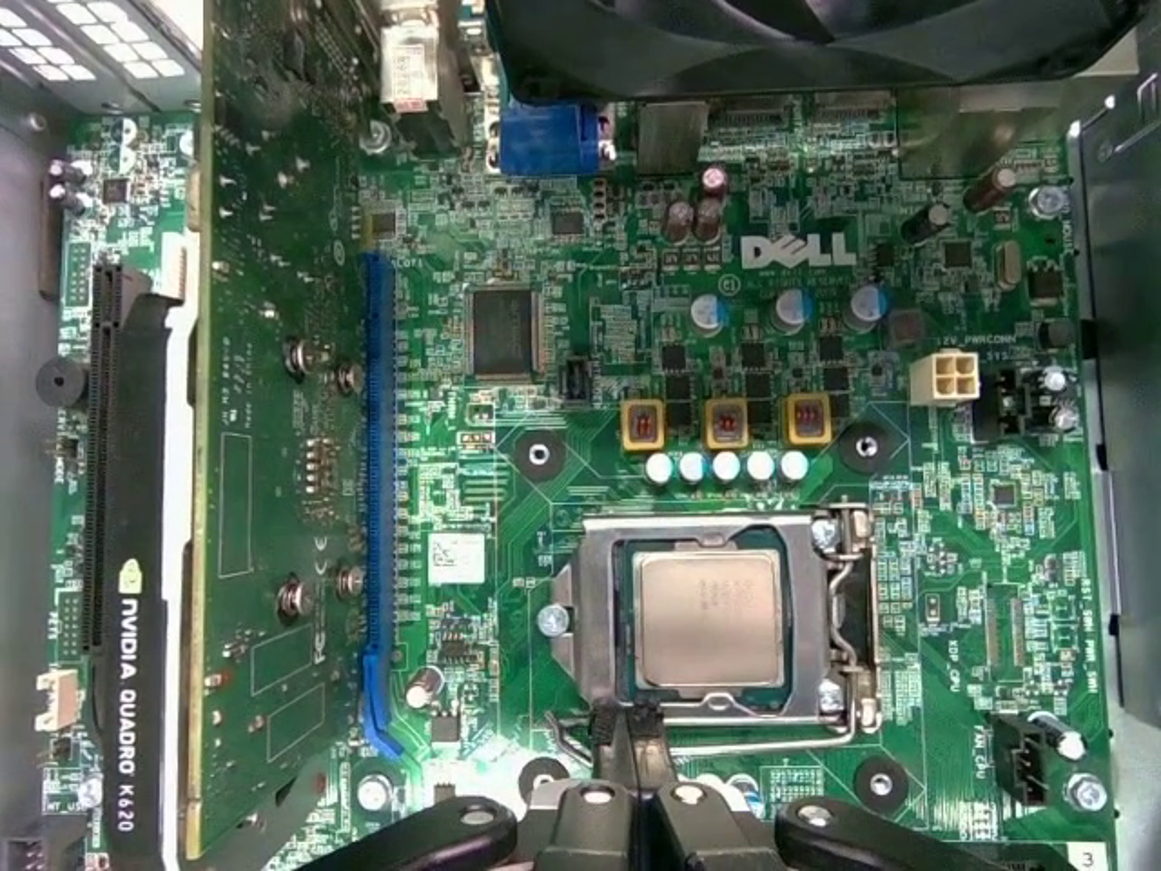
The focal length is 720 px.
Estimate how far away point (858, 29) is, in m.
0.11
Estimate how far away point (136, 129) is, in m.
0.18
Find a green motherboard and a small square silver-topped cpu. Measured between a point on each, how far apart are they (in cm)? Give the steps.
Green motherboard: at (586, 352), depth ≈ 16.9 cm
Small square silver-topped cpu: at (708, 606), depth ≈ 15.8 cm
Gap across the image ≈ 6.3 cm
Depth gap = 16.9 − 15.8 = 1.1 cm
Straight-line distance = √(gap across the image² + depth gap²) = √(6.3² + 1.1²) = 6.4 cm
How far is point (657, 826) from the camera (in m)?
0.10
